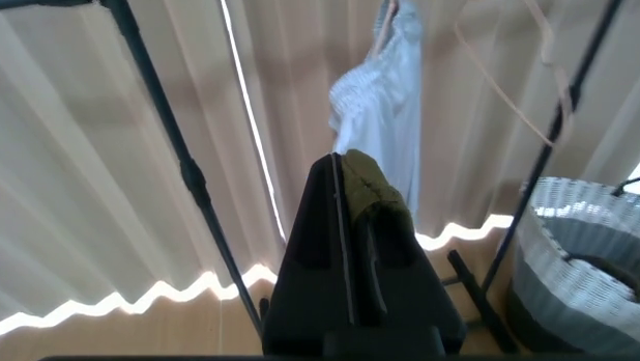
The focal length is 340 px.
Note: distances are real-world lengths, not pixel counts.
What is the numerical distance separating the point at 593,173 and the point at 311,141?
41.90 inches

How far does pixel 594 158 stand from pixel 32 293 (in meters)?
1.966

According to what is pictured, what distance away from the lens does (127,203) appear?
3.041ft

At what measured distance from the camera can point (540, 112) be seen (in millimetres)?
982

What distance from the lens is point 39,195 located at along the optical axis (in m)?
0.847

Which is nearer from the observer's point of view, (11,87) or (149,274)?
(11,87)

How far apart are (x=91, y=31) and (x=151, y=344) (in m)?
0.975

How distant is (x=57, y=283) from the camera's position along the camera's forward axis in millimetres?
1089

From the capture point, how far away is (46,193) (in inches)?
33.41

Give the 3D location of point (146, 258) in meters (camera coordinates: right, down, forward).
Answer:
(-0.578, 0.260, 1.096)

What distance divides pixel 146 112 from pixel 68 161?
257 millimetres

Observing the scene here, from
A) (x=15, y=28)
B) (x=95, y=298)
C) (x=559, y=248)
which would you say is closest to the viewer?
(x=15, y=28)

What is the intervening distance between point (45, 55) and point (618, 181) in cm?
179.9

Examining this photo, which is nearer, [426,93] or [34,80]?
[34,80]

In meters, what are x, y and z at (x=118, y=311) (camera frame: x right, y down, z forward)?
(-0.735, 0.477, 1.194)

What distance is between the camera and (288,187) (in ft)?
3.261

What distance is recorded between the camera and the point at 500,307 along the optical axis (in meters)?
1.096

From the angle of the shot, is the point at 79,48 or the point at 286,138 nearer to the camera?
the point at 79,48

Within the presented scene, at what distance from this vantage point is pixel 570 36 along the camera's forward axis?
0.840 metres

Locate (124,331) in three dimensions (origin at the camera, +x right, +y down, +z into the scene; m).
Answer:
(-0.682, 0.526, 1.144)

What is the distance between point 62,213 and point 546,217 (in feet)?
4.510

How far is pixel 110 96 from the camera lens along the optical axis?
0.718 m

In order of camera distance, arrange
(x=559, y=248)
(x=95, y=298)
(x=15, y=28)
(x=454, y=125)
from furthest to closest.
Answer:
(x=95, y=298), (x=454, y=125), (x=559, y=248), (x=15, y=28)
